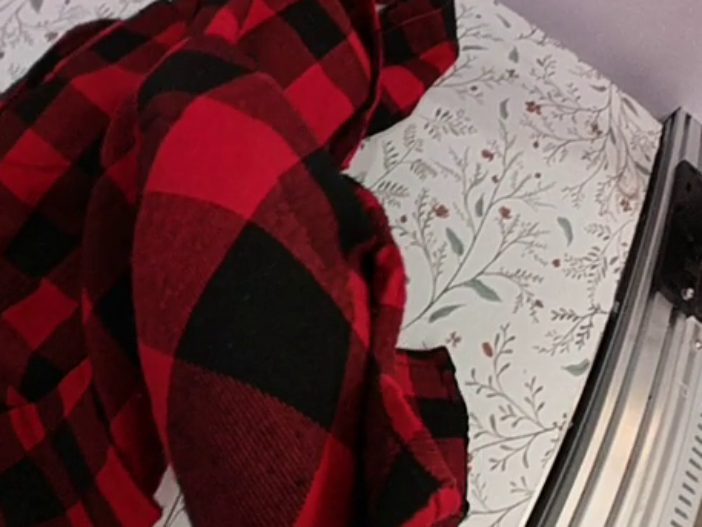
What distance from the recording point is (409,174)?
1.287 ft

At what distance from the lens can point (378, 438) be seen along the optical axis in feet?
0.319

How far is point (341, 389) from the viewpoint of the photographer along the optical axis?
104 mm

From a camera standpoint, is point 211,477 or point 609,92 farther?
point 609,92

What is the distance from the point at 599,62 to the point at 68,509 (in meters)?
0.701

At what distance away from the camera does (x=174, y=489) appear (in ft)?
0.846

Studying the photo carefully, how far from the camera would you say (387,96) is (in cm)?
40.1

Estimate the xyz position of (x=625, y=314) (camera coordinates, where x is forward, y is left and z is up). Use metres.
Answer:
(0.387, -0.225, -0.040)

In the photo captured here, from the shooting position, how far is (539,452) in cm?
31.6

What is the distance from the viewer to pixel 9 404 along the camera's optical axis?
0.803ft

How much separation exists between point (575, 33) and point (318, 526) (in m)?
0.657

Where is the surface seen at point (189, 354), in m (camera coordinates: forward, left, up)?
(0.101, 0.033, -0.018)

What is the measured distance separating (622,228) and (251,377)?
430 mm

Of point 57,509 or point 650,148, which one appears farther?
point 650,148

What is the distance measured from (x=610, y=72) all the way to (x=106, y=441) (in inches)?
26.25

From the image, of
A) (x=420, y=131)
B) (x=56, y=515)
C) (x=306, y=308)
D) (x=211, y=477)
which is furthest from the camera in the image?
(x=420, y=131)

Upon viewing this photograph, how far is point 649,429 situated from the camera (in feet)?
1.122

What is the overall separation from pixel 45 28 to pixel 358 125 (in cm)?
30.6

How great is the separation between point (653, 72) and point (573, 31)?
114mm

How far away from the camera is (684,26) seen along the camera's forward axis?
0.484 meters

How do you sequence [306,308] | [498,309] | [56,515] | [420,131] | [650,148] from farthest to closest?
1. [650,148]
2. [420,131]
3. [498,309]
4. [56,515]
5. [306,308]

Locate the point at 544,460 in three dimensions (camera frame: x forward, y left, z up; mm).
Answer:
(315, -128, -130)
